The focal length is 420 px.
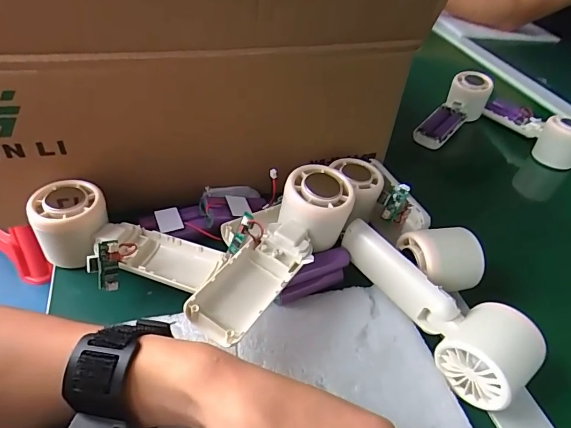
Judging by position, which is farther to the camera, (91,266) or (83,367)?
(91,266)

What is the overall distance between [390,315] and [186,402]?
0.19 m

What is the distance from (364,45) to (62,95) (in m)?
0.24

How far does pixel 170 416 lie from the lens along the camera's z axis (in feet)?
0.69

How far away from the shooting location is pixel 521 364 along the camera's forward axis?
28.4cm

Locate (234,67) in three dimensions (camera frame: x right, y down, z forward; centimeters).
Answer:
(-4.0, -11.5, 32.7)

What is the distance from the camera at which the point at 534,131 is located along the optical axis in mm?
586

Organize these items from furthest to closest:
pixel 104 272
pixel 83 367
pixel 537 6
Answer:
pixel 537 6 > pixel 104 272 > pixel 83 367

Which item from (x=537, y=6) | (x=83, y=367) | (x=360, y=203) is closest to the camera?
(x=83, y=367)

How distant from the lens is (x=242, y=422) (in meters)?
0.18

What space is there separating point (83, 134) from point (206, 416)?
0.25 metres

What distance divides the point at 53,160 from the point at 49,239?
65mm

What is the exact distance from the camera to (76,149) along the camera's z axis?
340mm

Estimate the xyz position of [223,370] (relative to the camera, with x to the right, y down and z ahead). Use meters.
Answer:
(-0.030, 0.075, 0.199)

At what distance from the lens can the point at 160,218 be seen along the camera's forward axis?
38.2 centimetres

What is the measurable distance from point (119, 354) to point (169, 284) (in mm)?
110

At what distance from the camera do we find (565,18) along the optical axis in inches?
40.46

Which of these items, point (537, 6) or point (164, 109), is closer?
point (164, 109)

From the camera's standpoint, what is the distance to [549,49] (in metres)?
1.04

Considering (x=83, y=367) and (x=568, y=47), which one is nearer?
(x=83, y=367)

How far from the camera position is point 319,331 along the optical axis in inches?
12.56

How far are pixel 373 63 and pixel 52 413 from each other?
0.35 metres

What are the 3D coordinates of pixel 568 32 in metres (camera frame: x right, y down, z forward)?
(0.718, -0.461, 1.059)
